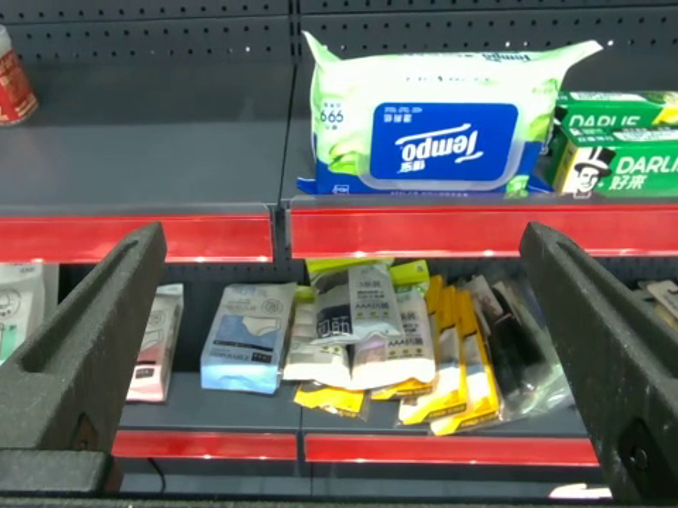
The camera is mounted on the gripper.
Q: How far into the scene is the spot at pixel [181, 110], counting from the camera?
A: Approx. 0.478 m.
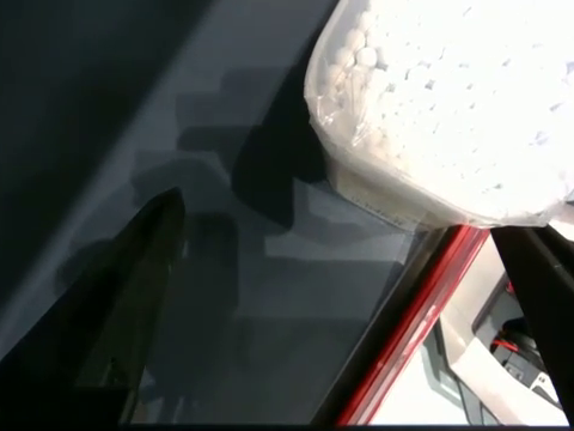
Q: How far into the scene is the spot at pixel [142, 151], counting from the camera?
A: Approx. 0.174 m.
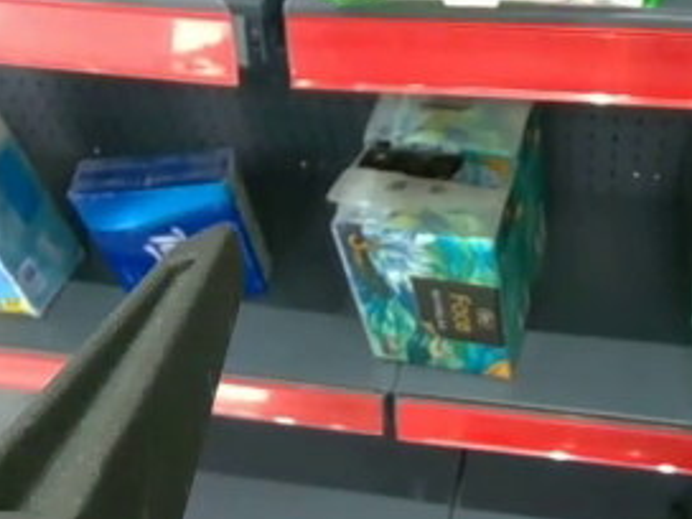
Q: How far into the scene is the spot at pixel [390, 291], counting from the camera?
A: Approx. 0.688 m.
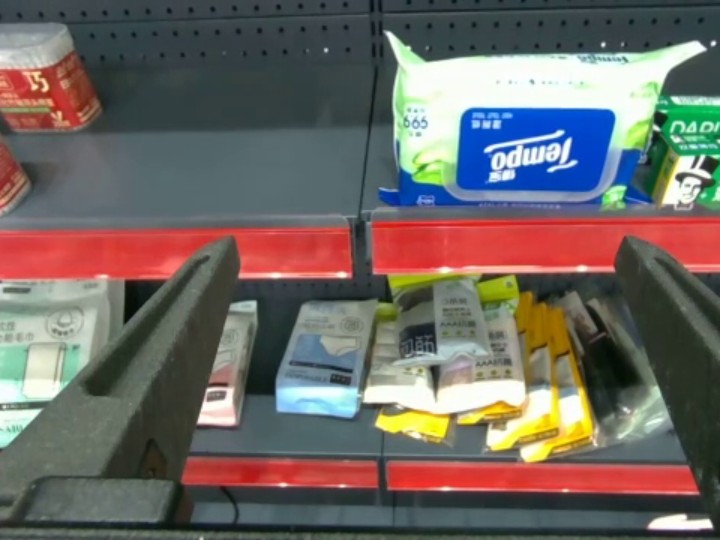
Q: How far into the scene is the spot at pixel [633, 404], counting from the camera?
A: Approx. 0.619 m.
